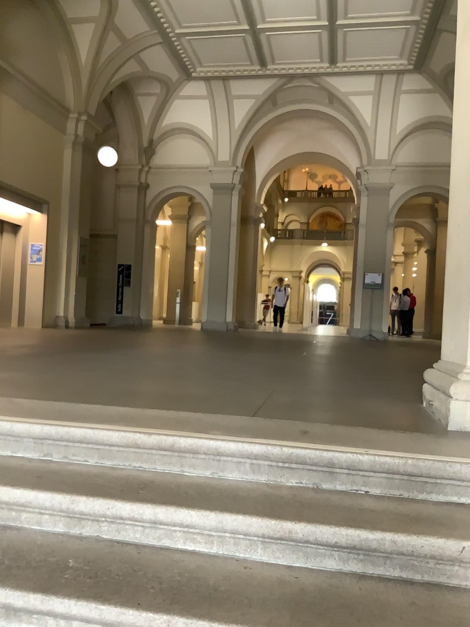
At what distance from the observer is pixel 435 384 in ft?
9.02

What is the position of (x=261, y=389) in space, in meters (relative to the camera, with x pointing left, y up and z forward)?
(-0.17, -0.50, 3.16)

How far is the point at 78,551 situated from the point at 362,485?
963mm

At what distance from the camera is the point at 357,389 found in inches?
129

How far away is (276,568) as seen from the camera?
1.57m

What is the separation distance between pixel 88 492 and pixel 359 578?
0.89m

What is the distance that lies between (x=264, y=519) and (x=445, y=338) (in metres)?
1.53

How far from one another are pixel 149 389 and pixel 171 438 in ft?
3.34

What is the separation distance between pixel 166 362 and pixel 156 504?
266 cm

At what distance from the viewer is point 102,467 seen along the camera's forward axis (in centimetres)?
192

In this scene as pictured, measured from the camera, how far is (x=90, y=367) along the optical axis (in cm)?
381

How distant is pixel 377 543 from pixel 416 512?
0.19 m

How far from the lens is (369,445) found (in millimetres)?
1937

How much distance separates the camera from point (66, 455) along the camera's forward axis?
2.04 m

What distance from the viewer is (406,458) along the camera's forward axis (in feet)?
6.08

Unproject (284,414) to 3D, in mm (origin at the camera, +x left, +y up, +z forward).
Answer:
(-234, -503, 2461)

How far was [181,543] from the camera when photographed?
5.42 ft

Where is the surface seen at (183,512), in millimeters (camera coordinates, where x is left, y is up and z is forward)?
(158, -644, 1646)
